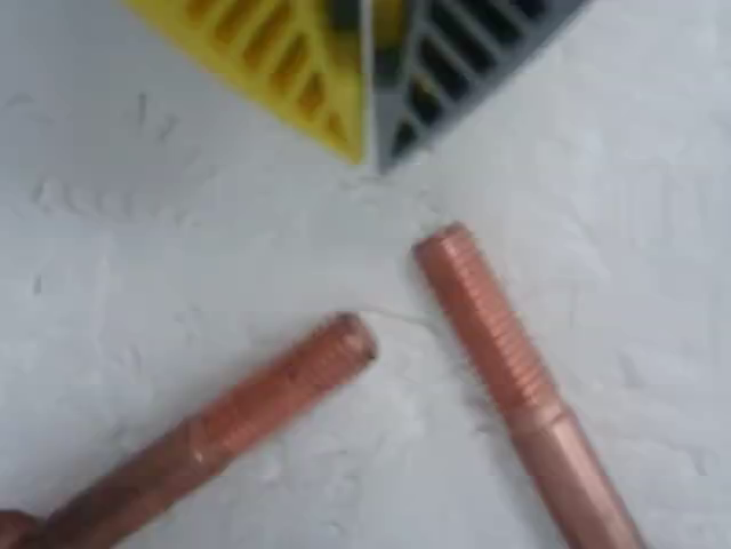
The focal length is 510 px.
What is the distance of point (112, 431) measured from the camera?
142 mm

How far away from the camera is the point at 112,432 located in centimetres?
14.2

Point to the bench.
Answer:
(115, 229)
